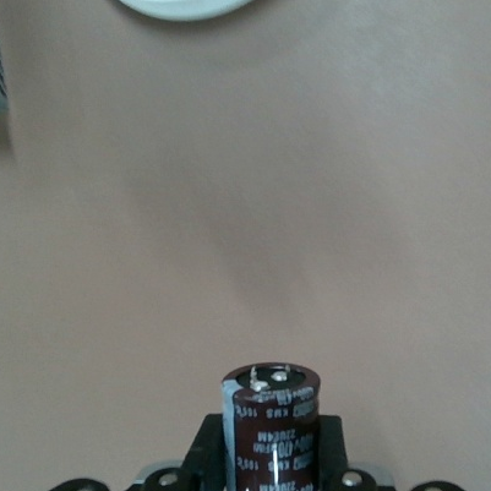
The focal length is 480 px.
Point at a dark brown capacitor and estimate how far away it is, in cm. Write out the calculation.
Pixel: (272, 453)
Opposite edges: (225, 452), (317, 452)
Apparent size = 317 - 225 = 92 px
Real size: about 2.7 cm
Depth = focal length * real size / apparent size = 480 * 2.7 / 92 = 14.1 cm
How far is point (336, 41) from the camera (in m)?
0.245
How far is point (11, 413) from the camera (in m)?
0.319
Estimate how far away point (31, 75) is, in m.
0.294
